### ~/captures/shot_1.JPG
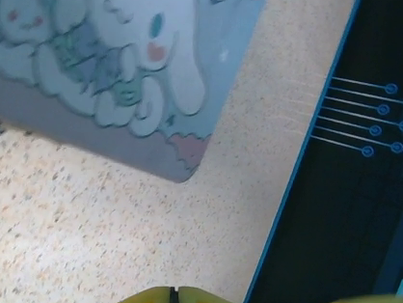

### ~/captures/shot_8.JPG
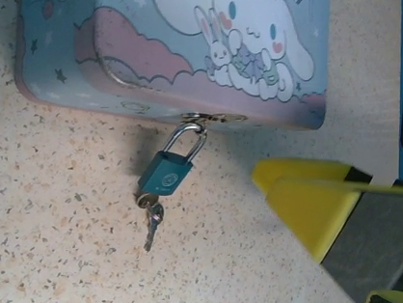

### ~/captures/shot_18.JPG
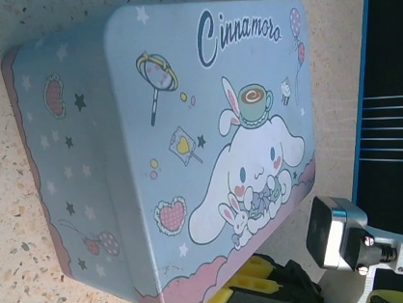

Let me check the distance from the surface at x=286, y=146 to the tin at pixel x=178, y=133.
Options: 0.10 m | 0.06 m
0.10 m
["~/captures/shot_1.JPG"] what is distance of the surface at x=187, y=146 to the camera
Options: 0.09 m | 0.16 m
0.16 m
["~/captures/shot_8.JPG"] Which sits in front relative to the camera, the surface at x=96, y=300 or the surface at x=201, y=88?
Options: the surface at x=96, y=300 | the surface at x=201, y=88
the surface at x=201, y=88
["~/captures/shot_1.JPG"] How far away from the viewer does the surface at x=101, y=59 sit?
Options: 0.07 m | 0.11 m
0.11 m
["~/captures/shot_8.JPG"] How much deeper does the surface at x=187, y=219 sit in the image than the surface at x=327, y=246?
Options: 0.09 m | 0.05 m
0.09 m
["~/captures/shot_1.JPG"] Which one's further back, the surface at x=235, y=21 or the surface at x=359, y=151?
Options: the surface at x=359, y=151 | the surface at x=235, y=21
the surface at x=359, y=151
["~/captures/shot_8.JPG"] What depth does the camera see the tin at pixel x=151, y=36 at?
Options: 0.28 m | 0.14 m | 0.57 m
0.14 m
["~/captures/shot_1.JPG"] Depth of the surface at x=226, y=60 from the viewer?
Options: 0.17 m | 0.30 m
0.17 m
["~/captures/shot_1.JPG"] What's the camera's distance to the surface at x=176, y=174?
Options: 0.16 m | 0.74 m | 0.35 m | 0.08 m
0.16 m
